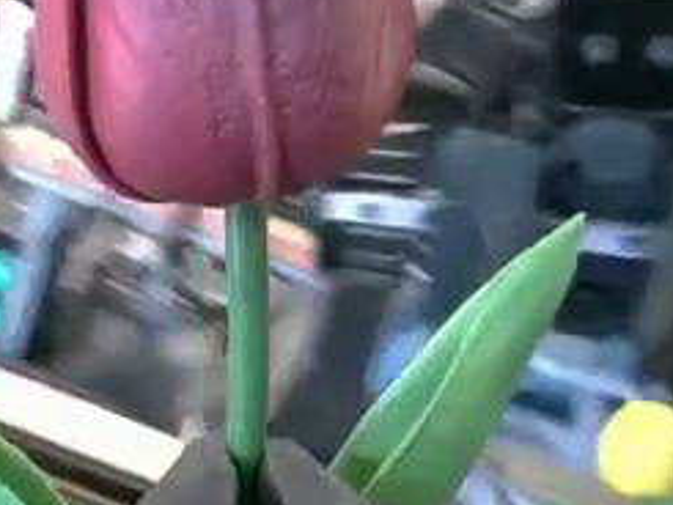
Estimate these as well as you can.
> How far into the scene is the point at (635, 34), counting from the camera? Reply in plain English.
Roughly 0.290 metres from the viewpoint.
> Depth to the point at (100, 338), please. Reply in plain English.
The camera is 2.409 metres from the point at (100, 338).
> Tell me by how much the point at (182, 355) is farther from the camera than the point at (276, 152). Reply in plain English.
About 2.462 metres.
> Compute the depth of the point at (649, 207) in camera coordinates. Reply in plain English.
About 0.292 metres.
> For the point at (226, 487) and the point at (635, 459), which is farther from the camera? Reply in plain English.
It's the point at (635, 459).
